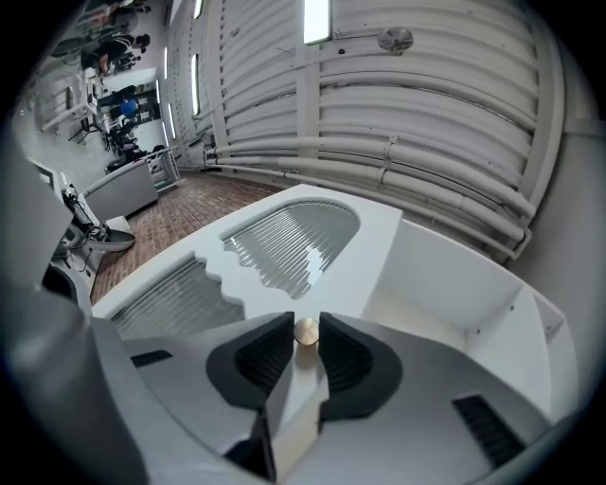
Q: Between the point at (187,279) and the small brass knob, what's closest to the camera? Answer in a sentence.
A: The nearer one is the small brass knob.
